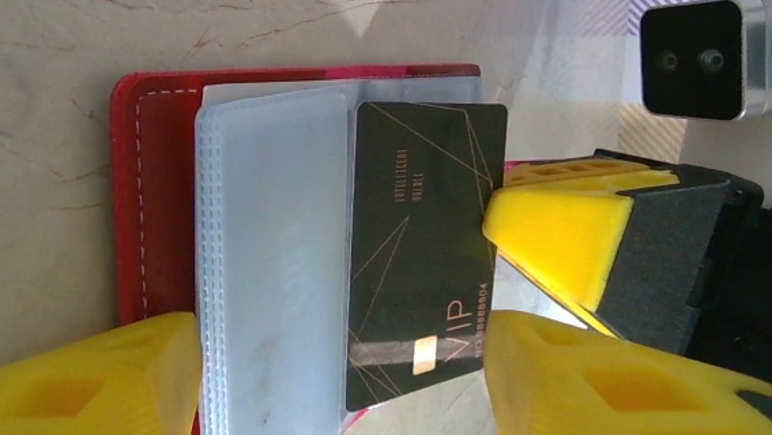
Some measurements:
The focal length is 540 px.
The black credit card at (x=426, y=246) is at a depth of 153 mm.
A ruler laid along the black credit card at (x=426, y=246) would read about 84 mm.
